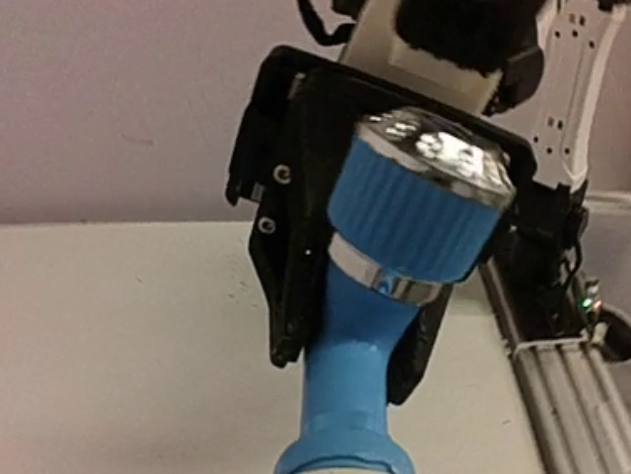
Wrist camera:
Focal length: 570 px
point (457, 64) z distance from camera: 16.4 cm
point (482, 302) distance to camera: 64.1 cm
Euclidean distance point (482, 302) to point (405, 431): 21.2 cm
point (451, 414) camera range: 50.9 cm
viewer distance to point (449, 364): 56.3 cm
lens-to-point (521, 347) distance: 56.4 cm
